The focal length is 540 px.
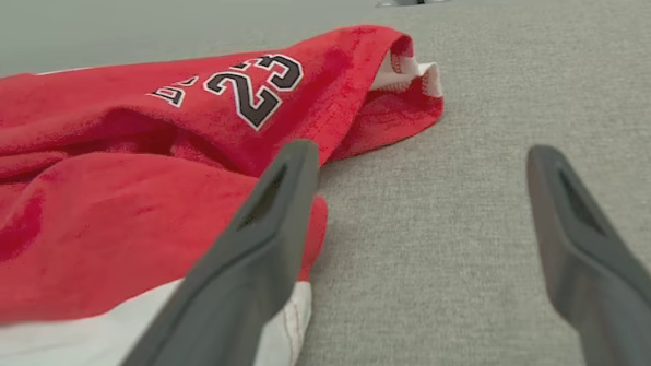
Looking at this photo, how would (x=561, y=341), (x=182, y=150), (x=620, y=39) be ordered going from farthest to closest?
(x=620, y=39) → (x=182, y=150) → (x=561, y=341)

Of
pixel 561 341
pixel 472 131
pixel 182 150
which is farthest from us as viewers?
pixel 472 131

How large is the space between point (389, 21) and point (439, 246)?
0.222 meters

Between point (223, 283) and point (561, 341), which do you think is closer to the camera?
point (223, 283)

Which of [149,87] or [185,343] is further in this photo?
[149,87]

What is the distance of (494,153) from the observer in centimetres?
23.2

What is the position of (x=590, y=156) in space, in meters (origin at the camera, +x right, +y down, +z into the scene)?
(0.114, -0.011, 0.216)

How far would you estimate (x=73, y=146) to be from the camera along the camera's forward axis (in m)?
0.241

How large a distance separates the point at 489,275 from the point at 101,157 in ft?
0.509

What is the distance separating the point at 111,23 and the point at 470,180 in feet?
2.426

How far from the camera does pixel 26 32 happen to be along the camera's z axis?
875 mm

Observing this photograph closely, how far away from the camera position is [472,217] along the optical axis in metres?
0.209

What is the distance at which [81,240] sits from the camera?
20.6cm

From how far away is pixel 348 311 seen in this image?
19.6 centimetres

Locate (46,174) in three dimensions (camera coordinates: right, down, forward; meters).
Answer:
(-0.105, -0.004, 0.225)

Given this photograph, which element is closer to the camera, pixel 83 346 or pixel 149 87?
pixel 83 346

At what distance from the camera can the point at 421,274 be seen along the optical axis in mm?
198

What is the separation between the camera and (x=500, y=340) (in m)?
0.171

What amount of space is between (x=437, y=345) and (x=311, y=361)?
0.139 ft

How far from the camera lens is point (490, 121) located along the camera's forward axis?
249 millimetres

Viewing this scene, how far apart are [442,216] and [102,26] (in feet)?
2.481

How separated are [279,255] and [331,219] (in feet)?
0.464

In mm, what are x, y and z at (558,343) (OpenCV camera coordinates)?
(74, 52, 165)
